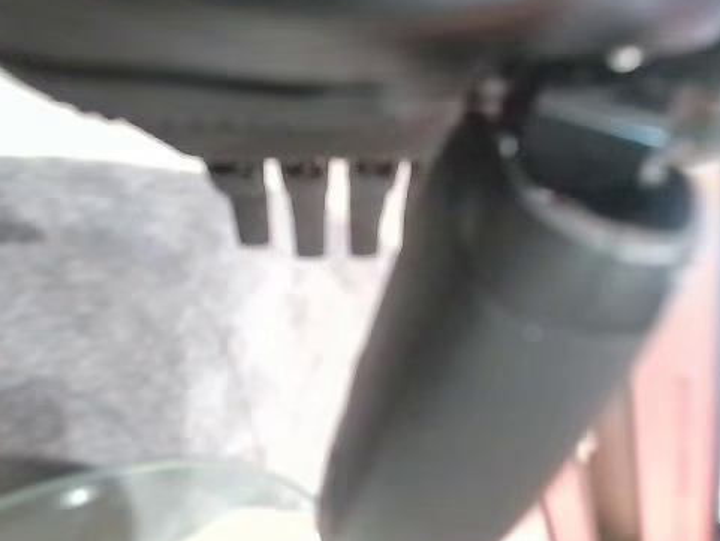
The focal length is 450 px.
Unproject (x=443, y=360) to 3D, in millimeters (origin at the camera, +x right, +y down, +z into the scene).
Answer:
(11, 12, 58)

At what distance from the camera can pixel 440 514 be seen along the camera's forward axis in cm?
7.3

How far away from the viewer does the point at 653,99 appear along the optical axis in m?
0.050

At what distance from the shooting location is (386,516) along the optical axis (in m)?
0.076

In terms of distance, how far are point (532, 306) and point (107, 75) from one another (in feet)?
0.187

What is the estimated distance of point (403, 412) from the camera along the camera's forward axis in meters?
0.066

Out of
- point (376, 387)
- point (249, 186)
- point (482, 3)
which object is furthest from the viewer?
point (249, 186)

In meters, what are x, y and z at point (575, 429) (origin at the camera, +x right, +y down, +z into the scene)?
(0.029, 0.021, 0.061)

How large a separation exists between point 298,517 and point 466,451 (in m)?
0.190

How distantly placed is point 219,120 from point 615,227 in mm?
53

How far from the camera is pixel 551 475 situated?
2.63 inches

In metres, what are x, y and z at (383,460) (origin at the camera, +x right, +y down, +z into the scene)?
(0.004, 0.030, 0.071)

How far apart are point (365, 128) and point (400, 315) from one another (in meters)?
0.027

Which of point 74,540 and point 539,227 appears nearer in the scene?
point 539,227

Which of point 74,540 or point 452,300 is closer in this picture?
point 452,300

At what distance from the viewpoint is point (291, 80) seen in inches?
2.15

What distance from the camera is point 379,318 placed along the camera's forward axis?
0.233 ft

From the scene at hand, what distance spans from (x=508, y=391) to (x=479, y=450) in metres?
0.012

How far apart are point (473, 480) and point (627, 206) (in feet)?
0.142

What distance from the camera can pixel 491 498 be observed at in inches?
2.71

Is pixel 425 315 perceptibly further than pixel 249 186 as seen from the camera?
No

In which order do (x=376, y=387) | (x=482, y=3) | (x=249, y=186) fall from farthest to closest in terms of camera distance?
(x=249, y=186), (x=376, y=387), (x=482, y=3)

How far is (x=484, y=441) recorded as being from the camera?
0.204 ft
